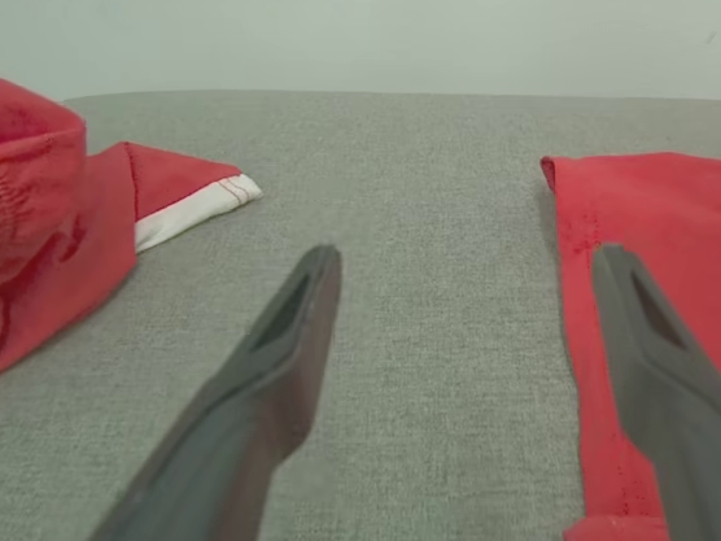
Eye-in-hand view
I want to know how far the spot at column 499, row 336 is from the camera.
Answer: 0.24m
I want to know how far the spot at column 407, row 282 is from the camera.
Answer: 0.26m
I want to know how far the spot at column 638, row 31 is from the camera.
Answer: 0.56m
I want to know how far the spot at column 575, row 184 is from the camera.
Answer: 0.28m
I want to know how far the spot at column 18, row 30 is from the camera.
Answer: 0.63m
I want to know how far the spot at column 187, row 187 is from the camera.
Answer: 0.32m
